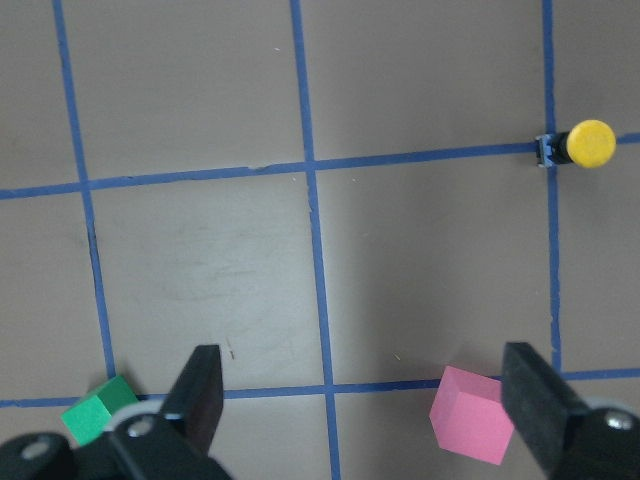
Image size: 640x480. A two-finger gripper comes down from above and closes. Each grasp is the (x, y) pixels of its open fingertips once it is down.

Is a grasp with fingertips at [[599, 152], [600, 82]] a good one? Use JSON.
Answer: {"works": false, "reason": "finger_hits_object"}

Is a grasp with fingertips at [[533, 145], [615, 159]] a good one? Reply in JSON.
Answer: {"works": true}

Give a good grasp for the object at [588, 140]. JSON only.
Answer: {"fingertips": [[572, 112], [577, 180]]}

